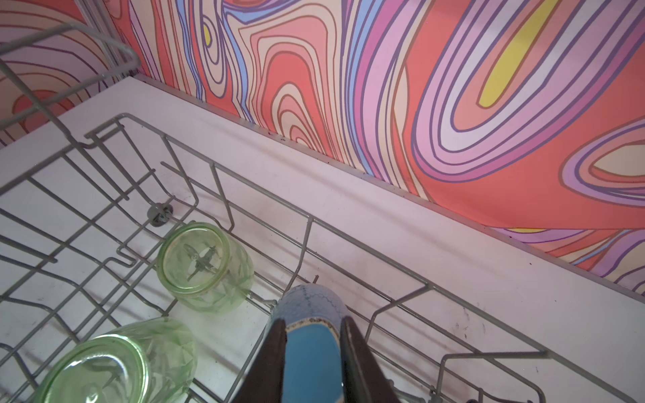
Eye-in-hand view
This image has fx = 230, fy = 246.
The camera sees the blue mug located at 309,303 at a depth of 16.7 cm.
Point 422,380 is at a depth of 28.6 cm.
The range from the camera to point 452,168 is 40.3 cm.
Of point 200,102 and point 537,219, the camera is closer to point 537,219.
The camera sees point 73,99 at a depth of 51.0 cm.
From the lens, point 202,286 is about 19.5 cm away.
